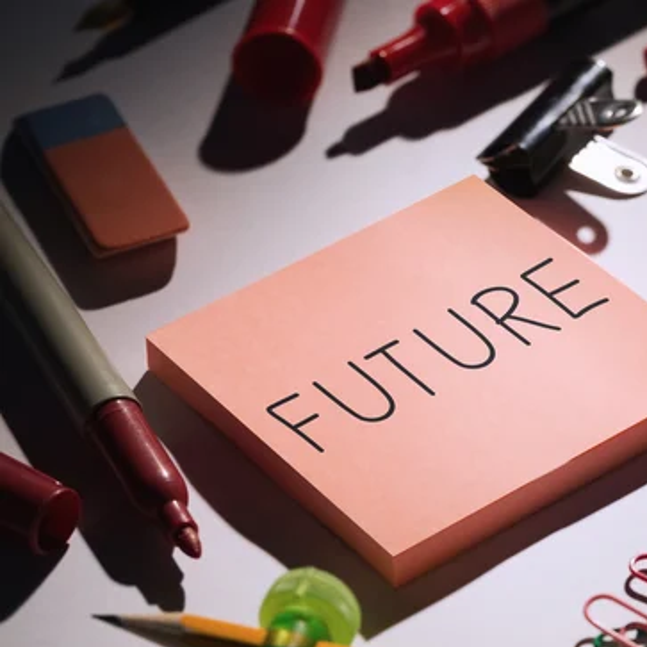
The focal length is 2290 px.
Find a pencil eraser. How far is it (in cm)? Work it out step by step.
Position in the image: (102, 175)
Opposite edges: (47, 109), (155, 239)
Span in pixels = √((155 − 47)² + (239 − 109)²) = 169 px
Physical span ≈ 3.3 cm
Distance from the camera = focal length × physical span ÷ span in pixels = 2290 × 3.3 ÷ 169 = 44.7 cm
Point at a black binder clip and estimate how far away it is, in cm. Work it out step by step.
Position in the image: (571, 136)
Opposite edges: (480, 159), (640, 114)
Span in pixels = √((640 − 480)² + (159 − 114)²) = 166 px
Physical span ≈ 3.2 cm
Distance from the camera = focal length × physical span ÷ span in pixels = 2290 × 3.2 ÷ 166 = 44.1 cm
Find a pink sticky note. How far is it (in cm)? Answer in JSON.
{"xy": [437, 376], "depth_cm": 40.0}
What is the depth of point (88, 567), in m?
0.38
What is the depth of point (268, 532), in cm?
38.3
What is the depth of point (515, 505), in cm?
38.3
